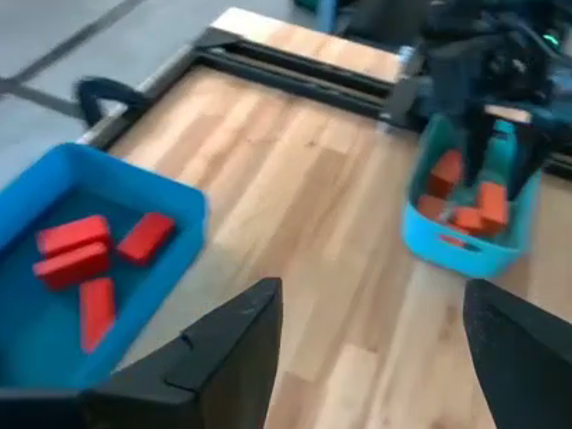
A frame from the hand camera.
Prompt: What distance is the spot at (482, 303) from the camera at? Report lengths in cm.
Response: 9.1 cm, roughly.

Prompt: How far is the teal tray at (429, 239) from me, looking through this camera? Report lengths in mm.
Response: Depth: 477 mm.

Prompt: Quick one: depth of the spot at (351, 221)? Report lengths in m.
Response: 0.549 m, roughly.

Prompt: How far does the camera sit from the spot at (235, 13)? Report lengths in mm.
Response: The camera is 839 mm from the spot at (235, 13).

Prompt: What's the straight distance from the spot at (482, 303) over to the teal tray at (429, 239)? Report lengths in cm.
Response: I get 40.2 cm.

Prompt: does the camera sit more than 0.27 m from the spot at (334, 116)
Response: Yes

